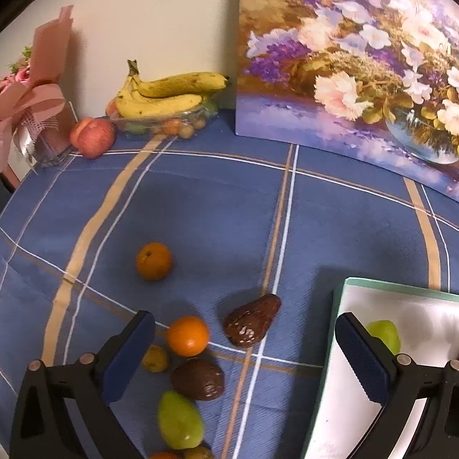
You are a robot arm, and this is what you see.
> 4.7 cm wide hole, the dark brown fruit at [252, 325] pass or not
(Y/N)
Y
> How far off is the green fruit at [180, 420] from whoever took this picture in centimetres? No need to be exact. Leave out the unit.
12
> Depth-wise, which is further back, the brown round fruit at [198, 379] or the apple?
apple
